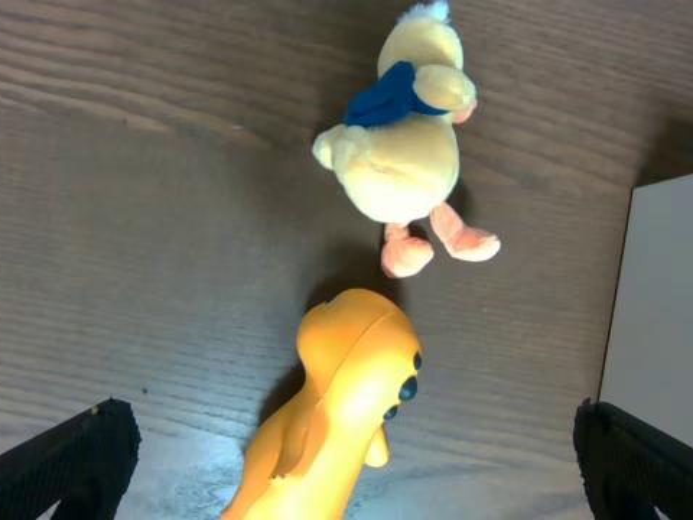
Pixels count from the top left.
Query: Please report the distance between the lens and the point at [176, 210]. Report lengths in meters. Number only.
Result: 0.283
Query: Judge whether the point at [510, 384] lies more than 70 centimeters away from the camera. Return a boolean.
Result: false
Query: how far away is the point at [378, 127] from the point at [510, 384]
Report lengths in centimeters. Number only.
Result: 18.4
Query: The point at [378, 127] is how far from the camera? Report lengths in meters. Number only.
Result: 0.241
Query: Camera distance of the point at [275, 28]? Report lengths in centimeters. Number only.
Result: 29.3
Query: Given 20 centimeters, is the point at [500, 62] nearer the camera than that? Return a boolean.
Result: false
